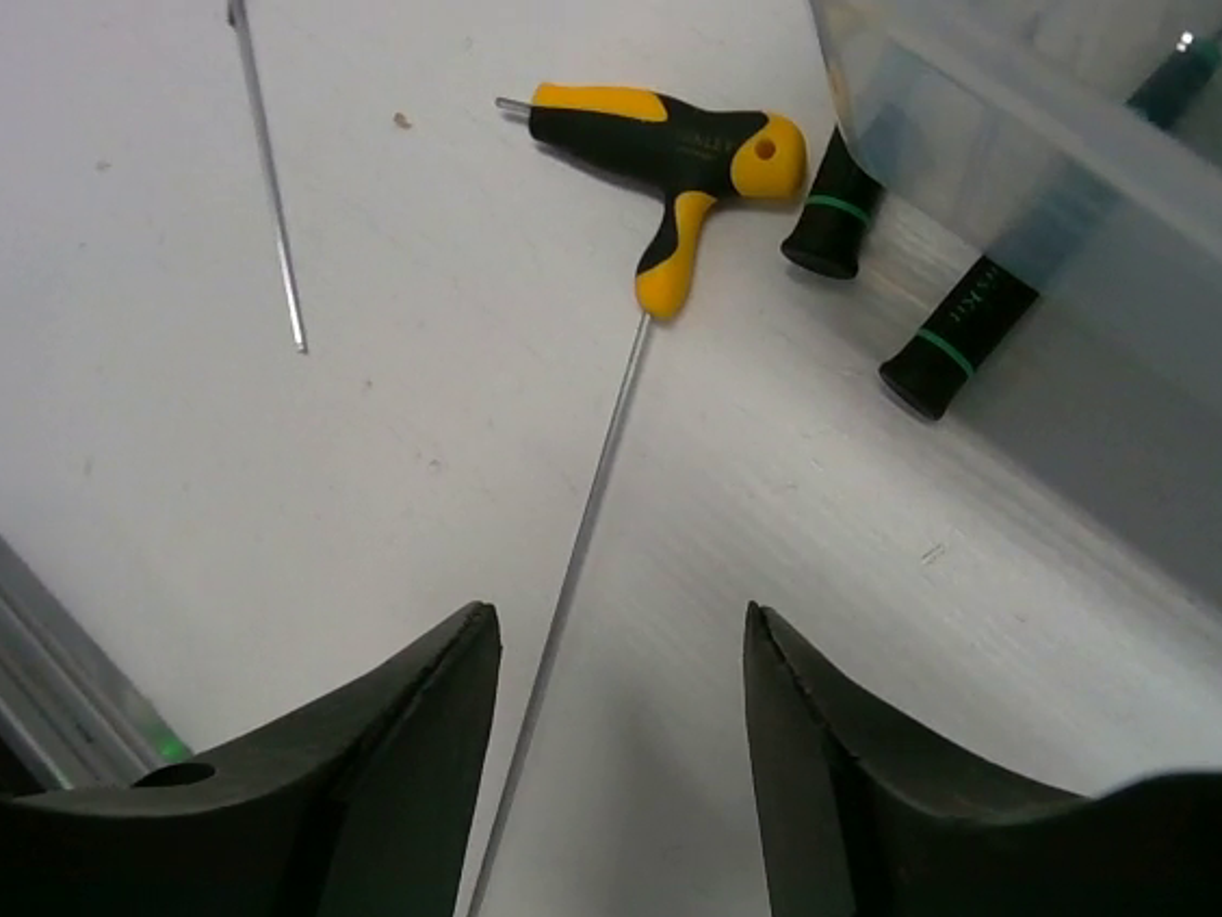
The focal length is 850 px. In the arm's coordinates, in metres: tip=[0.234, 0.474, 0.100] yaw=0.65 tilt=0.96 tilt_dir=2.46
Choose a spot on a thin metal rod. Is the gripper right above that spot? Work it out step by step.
Thin metal rod: pixel (642, 334)
Spot straight below the gripper: (728, 606)
Offset right in the image ≈ -0.024 m
Offset up in the image ≈ 0.073 m
Image right, in the arm's axes = (cos(yaw), sin(yaw)) = (cos(0.65), sin(0.65)) = (0.796, 0.605)
Image up, in the arm's axes = (-sin(yaw), cos(yaw)) = (-0.605, 0.796)
Move = offset right * image right + offset up * image up = -0.024 * (0.796, 0.605) + 0.073 * (-0.605, 0.796) = (-0.063, 0.044) m
Goal = tip + move = (0.234, 0.474) + (-0.063, 0.044) = (0.171, 0.518) m
Length of the move = sqrt((-0.063)^2 + 0.044^2) = 0.077 m
Lined up (within 0.02 m)? 0.077 >= 0.02, so no
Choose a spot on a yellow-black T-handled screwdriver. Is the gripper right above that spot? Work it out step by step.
Yellow-black T-handled screwdriver: pixel (700, 157)
Spot straight below the gripper: (728, 606)
Offset right in the image ≈ -0.003 m
Offset up in the image ≈ 0.113 m
Image right, in the arm's axes = (cos(yaw), sin(yaw)) = (cos(0.65), sin(0.65)) = (0.796, 0.605)
Image up, in the arm's axes = (-sin(yaw), cos(yaw)) = (-0.605, 0.796)
Move = offset right * image right + offset up * image up = -0.003 * (0.796, 0.605) + 0.113 * (-0.605, 0.796) = (-0.071, 0.088) m
Goal = tip + move = (0.234, 0.474) + (-0.071, 0.088) = (0.163, 0.562) m
Length of the move = sqrt((-0.071)^2 + 0.088^2) = 0.113 m
Lined up (within 0.02 m)? 0.113 >= 0.02, so no
